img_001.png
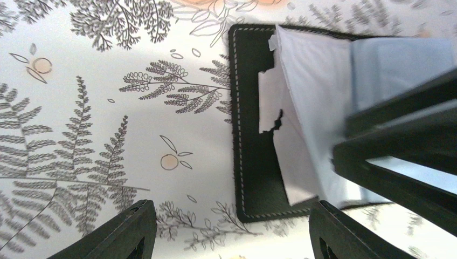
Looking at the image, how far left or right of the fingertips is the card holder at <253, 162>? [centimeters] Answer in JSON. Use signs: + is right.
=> {"right_cm": 1.1}
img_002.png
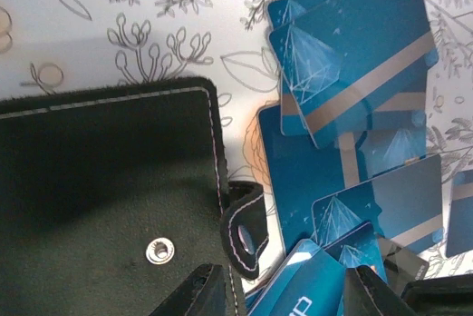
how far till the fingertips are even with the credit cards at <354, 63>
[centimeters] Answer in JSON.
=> {"estimate_cm": 10.1}
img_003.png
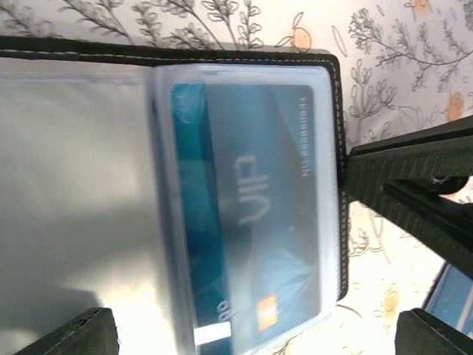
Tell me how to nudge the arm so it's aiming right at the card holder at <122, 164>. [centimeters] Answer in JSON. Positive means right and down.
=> {"right_cm": -3.8, "down_cm": -3.8}
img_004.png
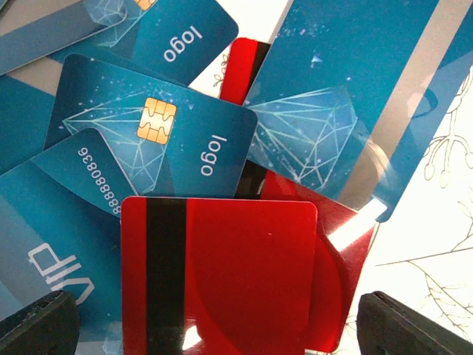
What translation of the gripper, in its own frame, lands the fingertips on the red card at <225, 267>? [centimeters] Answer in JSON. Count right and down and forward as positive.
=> {"right_cm": 0.1, "down_cm": -1.2, "forward_cm": 0.4}
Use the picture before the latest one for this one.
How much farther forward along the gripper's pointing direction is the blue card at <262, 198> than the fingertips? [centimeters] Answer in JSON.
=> {"estimate_cm": 3.4}
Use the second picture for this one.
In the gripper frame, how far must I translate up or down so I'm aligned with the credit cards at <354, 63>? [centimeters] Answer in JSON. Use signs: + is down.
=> {"down_cm": -3.0}
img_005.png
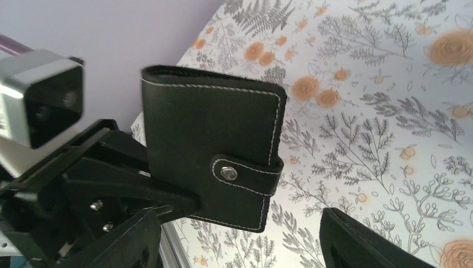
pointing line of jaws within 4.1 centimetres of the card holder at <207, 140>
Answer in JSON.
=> {"estimate": true}
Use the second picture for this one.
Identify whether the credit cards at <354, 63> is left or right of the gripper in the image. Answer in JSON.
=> {"estimate": "right"}
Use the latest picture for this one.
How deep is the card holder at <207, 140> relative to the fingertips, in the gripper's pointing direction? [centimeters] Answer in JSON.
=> {"estimate_cm": 4.3}
